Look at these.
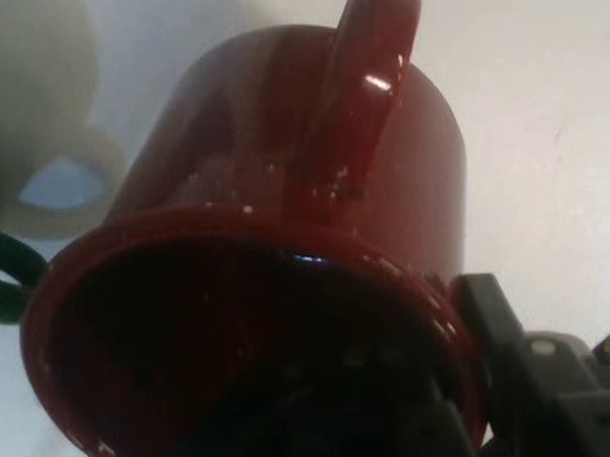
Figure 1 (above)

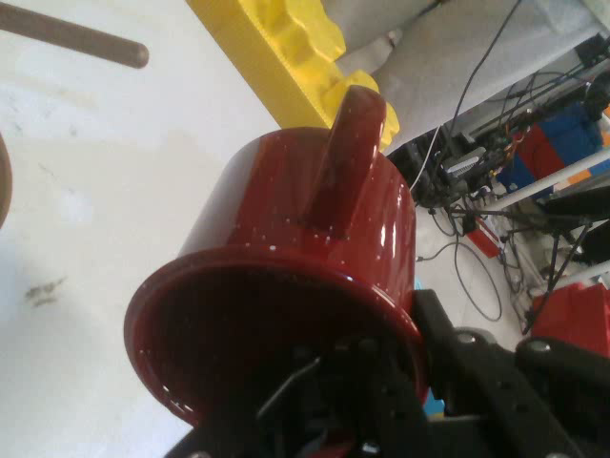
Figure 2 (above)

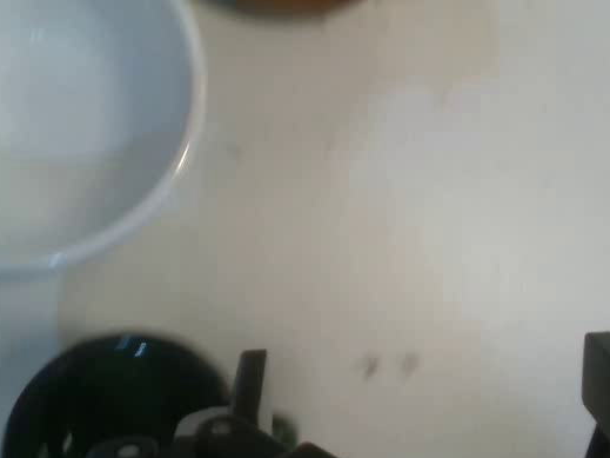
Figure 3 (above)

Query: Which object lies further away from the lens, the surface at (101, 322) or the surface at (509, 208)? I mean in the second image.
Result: It would be the surface at (509, 208).
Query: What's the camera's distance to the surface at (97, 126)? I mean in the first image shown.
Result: Its depth is about 0.310 meters.
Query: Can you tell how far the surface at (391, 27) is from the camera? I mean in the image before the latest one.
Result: The surface at (391, 27) sits about 1.001 meters away.
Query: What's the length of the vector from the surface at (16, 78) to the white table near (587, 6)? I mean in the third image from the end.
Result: It comes to 0.205 meters.
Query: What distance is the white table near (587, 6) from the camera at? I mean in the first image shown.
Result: Close to 0.320 meters.
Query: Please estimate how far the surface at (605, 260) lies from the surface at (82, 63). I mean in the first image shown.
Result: roughly 0.207 meters
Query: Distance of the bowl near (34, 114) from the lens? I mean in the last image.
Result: Close to 0.322 meters.
